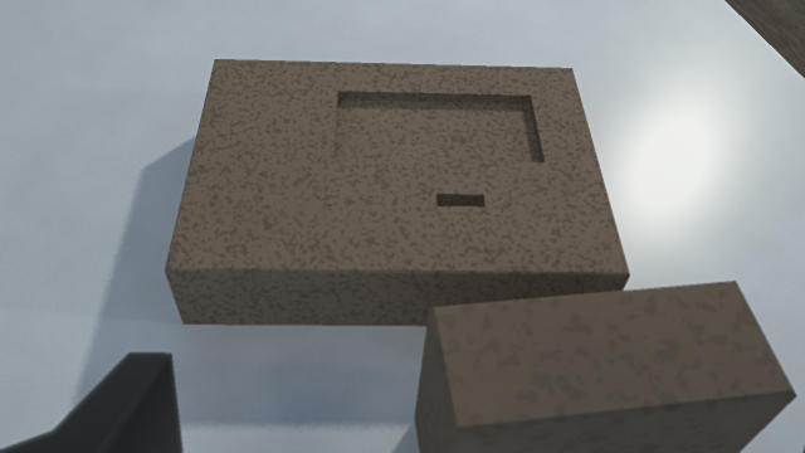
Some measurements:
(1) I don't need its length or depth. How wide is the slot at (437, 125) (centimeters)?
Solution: 2.8 cm
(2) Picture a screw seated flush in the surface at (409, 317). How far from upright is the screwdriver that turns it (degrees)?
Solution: 90°
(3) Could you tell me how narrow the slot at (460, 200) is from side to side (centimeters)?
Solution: 0.4 cm
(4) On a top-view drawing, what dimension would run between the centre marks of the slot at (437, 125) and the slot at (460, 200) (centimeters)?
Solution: 2.8 cm
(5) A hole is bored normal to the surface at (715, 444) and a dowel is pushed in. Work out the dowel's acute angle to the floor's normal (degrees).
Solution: 90°
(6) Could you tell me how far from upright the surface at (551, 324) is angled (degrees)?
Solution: 90°
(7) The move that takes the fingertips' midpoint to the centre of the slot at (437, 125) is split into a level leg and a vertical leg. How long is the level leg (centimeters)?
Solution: 10.1 cm
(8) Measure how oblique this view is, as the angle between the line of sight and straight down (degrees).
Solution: 40°
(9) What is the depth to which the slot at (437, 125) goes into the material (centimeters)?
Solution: 0.3 cm
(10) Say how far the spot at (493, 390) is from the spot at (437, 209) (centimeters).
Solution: 6.6 cm
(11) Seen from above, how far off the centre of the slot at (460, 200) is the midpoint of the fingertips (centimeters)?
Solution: 7.4 cm
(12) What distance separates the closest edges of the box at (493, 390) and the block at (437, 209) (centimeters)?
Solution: 1.9 cm
